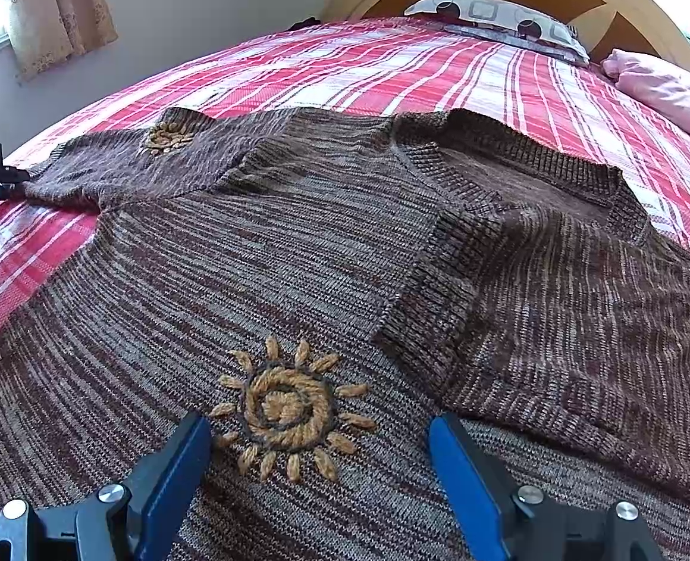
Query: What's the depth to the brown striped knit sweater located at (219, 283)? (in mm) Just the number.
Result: 154
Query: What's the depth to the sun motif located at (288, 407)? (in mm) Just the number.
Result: 113
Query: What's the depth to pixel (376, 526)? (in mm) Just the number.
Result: 86
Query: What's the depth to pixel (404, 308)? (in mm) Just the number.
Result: 132
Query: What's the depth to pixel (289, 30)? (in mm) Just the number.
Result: 1463
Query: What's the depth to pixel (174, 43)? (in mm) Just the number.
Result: 1274
